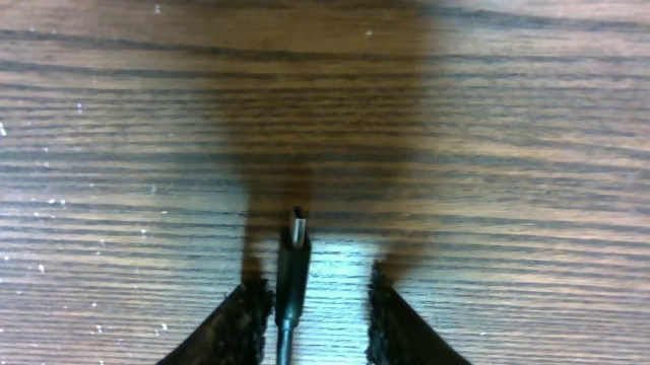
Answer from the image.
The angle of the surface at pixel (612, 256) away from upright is 90 degrees.
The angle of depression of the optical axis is 63 degrees.
